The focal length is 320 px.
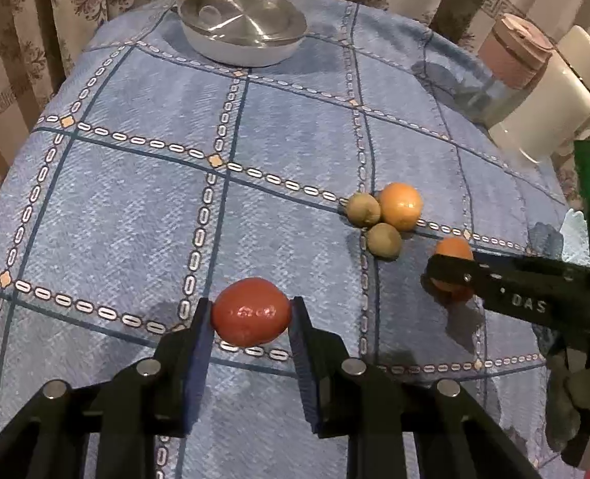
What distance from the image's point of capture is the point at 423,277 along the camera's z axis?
25.7 centimetres

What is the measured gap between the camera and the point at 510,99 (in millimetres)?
357

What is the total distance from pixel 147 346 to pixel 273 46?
296 millimetres

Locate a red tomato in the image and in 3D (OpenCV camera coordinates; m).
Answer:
(250, 310), at (-0.015, 0.026, 0.111)

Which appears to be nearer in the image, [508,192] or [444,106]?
[508,192]

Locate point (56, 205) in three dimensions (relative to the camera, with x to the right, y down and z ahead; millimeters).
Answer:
(-162, -22, 172)

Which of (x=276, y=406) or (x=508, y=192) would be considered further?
(x=508, y=192)

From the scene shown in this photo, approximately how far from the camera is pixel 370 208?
0.794 ft

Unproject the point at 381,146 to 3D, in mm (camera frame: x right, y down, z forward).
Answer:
(87, -90, 298)

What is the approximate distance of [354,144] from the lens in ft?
0.943

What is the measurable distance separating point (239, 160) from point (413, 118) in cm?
22.7

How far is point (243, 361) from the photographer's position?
0.187 m

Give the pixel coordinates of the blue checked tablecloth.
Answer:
[150, 205]

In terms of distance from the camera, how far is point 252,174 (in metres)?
0.241

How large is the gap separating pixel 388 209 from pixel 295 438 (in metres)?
0.179

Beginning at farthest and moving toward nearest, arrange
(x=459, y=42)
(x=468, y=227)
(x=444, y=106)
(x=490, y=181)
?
(x=459, y=42) → (x=444, y=106) → (x=490, y=181) → (x=468, y=227)

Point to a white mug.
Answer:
[548,112]

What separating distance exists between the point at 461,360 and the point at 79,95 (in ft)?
1.306

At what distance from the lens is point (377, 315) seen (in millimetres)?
230

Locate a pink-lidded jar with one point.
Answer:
[517,50]

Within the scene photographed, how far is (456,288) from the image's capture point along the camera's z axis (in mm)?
228
